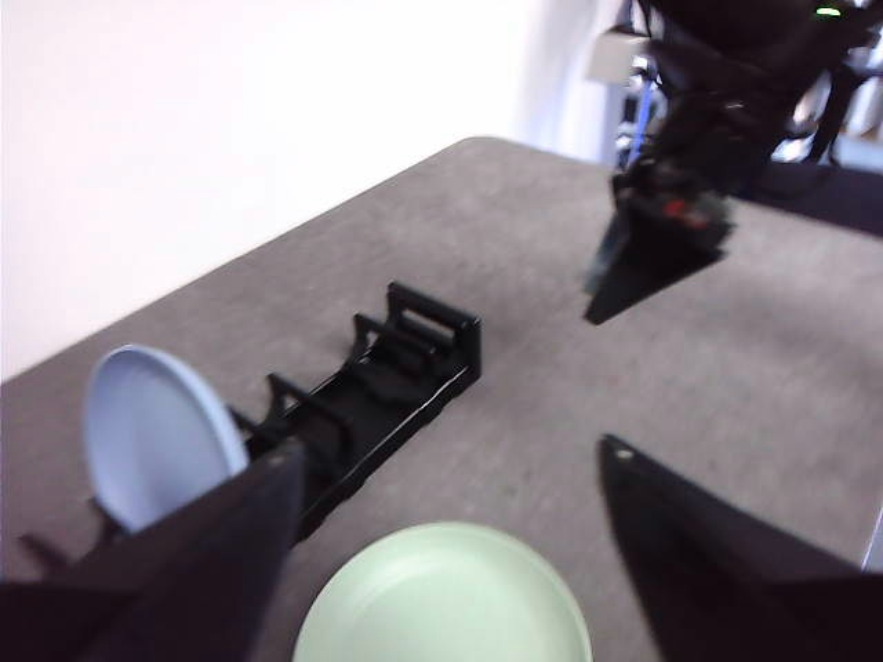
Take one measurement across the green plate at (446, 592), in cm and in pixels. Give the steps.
Real size ≈ 18.3 cm
Edge pixels: (322, 592), (570, 592)
Size in the image = 570 - 322 = 248 px
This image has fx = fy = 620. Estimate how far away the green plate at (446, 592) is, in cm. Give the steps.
Distance from the camera = focal length · real size / size in the image = 620 · 18.3 / 248 = 45.8 cm
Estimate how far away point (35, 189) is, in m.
0.652
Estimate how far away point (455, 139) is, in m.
1.180
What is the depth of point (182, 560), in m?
0.084
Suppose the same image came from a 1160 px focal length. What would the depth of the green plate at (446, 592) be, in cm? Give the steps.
Distance from the camera = focal length · real size / size in the image = 1160 · 18.3 / 248 = 85.6 cm
